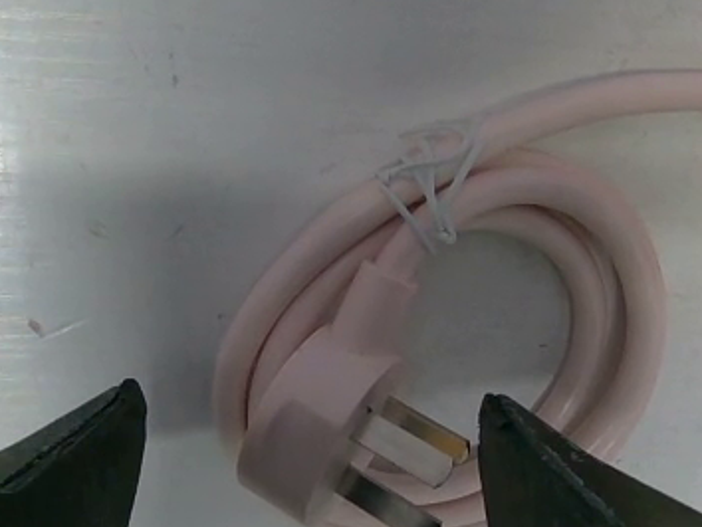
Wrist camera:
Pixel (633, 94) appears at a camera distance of fifteen centimetres.
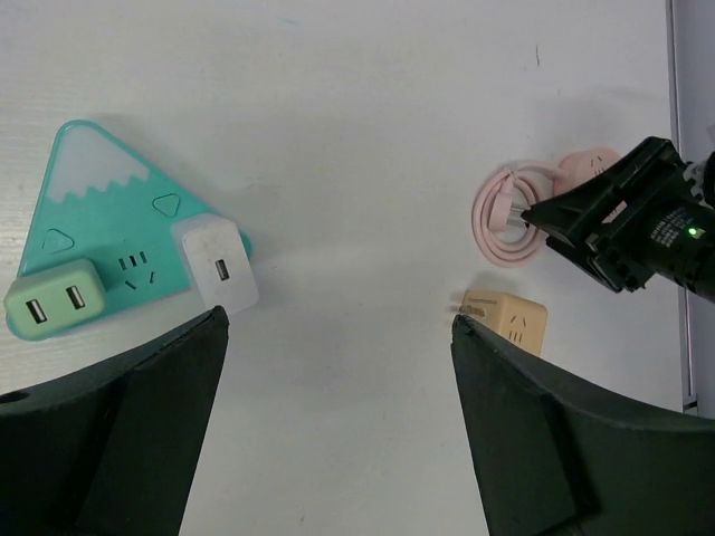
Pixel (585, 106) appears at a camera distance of fifty centimetres.
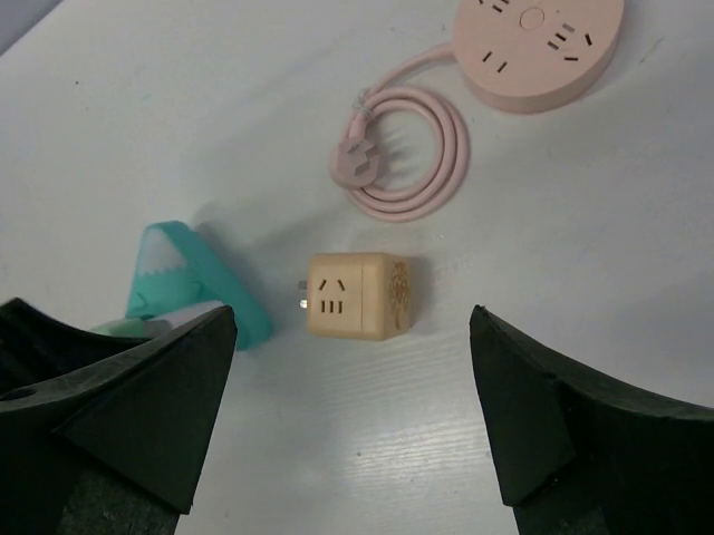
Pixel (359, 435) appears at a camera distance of thirty-four centimetres.
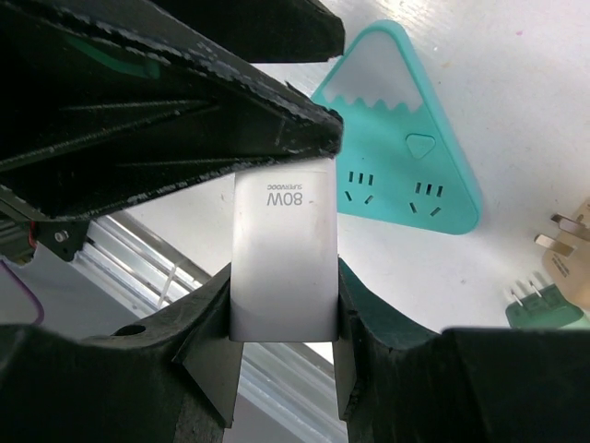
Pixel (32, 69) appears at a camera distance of seven centimetres.
